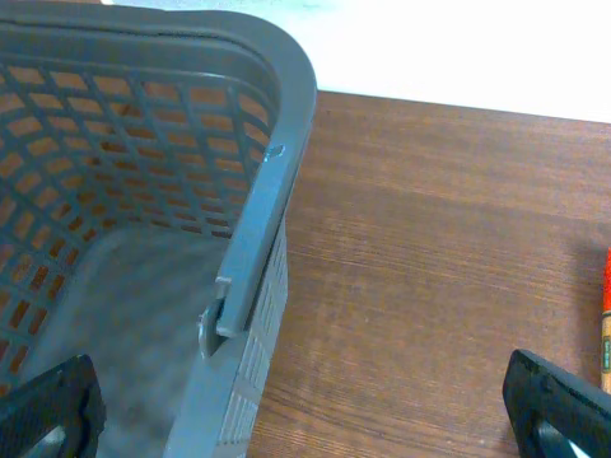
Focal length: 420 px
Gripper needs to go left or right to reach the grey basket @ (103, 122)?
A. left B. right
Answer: A
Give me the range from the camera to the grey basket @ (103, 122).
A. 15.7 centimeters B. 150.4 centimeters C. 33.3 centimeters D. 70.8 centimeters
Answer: C
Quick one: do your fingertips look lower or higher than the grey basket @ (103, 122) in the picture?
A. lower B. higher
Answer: A
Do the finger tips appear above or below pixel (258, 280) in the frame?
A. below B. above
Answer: A
